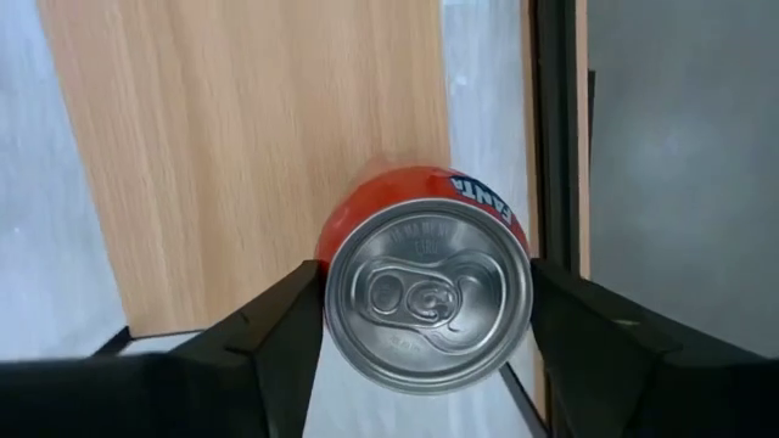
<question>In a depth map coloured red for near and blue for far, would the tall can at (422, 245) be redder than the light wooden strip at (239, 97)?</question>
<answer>yes</answer>
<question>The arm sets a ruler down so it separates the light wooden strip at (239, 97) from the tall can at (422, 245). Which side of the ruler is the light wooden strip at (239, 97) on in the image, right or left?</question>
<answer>left</answer>
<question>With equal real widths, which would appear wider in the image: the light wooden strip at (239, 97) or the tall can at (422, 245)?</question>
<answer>the tall can</answer>
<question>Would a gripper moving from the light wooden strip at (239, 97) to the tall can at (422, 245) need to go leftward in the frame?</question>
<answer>no</answer>
